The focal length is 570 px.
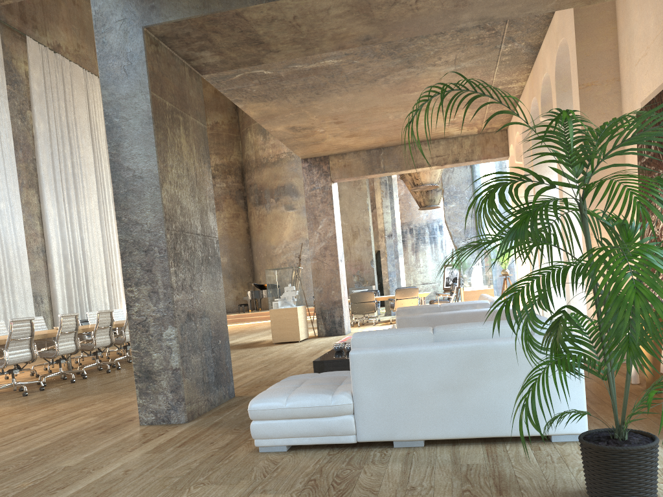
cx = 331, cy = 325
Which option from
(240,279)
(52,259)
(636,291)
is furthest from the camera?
(240,279)

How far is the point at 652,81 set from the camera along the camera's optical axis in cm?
471

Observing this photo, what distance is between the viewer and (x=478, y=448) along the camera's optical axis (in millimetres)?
3344

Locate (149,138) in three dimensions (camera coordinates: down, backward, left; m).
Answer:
(-1.53, -4.67, 1.49)

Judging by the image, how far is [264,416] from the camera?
3632 mm

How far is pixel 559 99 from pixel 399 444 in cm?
512

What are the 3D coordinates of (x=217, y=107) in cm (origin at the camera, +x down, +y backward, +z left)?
(-1043, -2717, 543)

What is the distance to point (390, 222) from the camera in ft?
59.4

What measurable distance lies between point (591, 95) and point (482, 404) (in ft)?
12.7

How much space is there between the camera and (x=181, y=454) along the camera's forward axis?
150 inches

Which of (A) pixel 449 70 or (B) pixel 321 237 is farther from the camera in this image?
(B) pixel 321 237

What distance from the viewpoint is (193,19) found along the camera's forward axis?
4544 mm

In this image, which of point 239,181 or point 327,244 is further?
point 239,181

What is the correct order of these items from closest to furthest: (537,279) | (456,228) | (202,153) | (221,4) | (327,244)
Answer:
(537,279) → (221,4) → (202,153) → (327,244) → (456,228)

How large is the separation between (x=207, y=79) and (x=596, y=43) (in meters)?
4.57

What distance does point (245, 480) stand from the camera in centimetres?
315

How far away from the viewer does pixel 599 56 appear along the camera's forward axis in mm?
5538

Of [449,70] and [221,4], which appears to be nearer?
[221,4]

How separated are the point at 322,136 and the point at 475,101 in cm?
282

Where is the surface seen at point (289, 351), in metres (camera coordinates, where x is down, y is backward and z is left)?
(0.46, -9.94, 0.73)

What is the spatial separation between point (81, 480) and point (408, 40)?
5.93 metres

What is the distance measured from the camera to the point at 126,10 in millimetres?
4620

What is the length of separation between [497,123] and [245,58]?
686 centimetres
